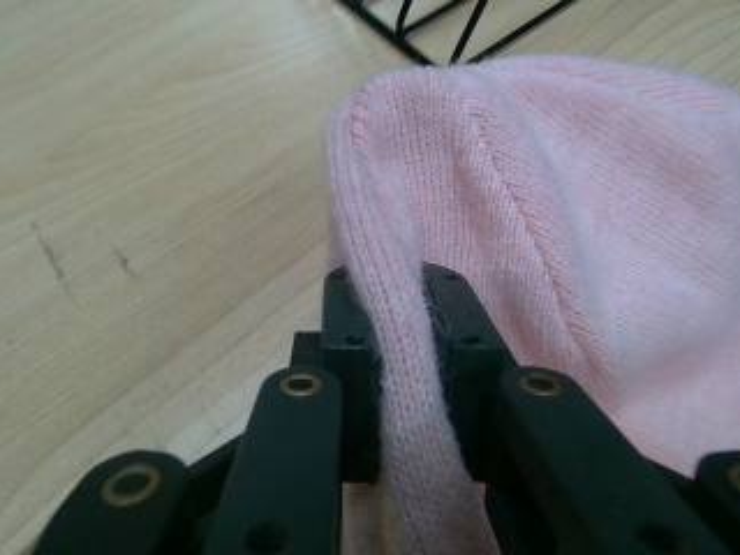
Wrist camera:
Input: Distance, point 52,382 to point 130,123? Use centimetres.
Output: Around 10.9cm
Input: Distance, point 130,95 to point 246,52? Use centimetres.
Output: Around 5.4cm
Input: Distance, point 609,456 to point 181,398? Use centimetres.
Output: Around 13.1cm
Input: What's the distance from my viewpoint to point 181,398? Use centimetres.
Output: Around 15.5cm
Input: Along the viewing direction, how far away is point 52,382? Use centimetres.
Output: Around 15.7cm
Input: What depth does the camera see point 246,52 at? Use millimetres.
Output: Around 219mm
